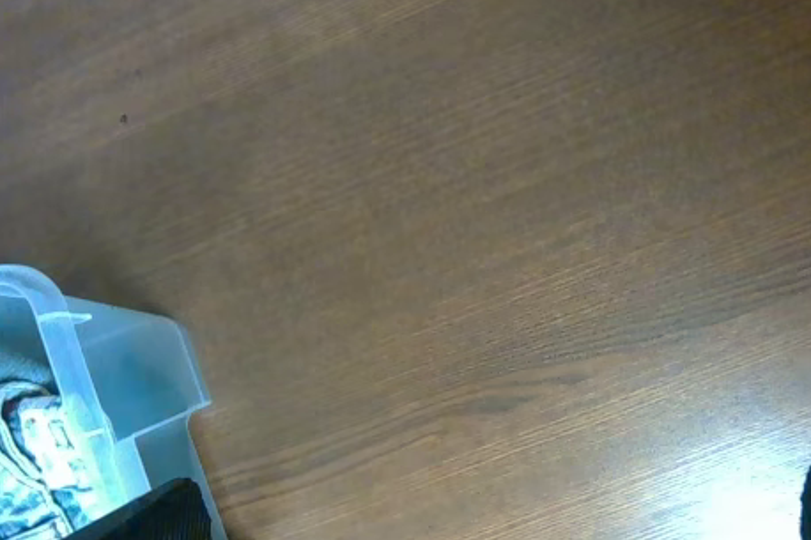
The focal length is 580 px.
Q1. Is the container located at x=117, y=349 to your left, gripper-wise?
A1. yes

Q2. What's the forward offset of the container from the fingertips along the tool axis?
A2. ~18.7 cm

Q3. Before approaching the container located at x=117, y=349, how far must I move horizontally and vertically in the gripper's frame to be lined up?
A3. 19.0 cm to the left / 7.6 cm down

